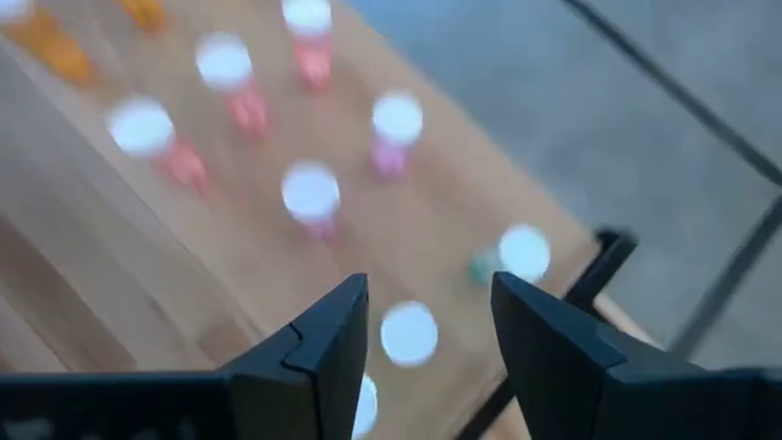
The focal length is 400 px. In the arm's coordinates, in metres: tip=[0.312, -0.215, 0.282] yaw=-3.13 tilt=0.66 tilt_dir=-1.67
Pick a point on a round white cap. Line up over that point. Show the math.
Round white cap: at (408, 328)
Spot straight below the gripper: (407, 310)
Gap right in the image ≈ 0.001 m
Gap up in the image ≈ -0.008 m
Image right, in the arm's axes = (cos(yaw), sin(yaw)) = (cos(-3.13), sin(-3.13)) = (-1.000, -0.012)
Image up, in the arm's axes = (-sin(yaw), cos(yaw)) = (0.012, -1.000)
Move = gap right · image right + gap up · image up = 0.001 · (-1.000, -0.012) + (-0.008) · (0.012, -1.000) = (-0.001, 0.008) m
New position = tip + move = (0.312, -0.215) + (-0.001, 0.008) = (0.311, -0.207) m
Distance to move = √((-0.001)² + 0.008²) = 0.008 m
Lined up already (within 0.02 m)? 0.008 < 0.02, so yes
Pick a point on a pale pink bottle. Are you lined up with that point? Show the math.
Pale pink bottle: at (224, 61)
Spot straight below the gripper: (407, 310)
Gap right in the image ≈ -0.097 m
Gap up in the image ≈ 0.126 m
Image right, in the arm's axes = (cos(yaw), sin(yaw)) = (cos(-3.13), sin(-3.13)) = (-1.000, -0.012)
Image up, in the arm's axes = (-sin(yaw), cos(yaw)) = (0.012, -1.000)
Move = gap right · image right + gap up · image up = -0.097 · (-1.000, -0.012) + 0.126 · (0.012, -1.000) = (0.099, -0.125) m
New position = tip + move = (0.312, -0.215) + (0.099, -0.125) = (0.411, -0.340) m
Distance to move = √(0.099² + (-0.125)²) = 0.159 m
Lined up (within 0.02 m)? 0.159 ≥ 0.02, so no
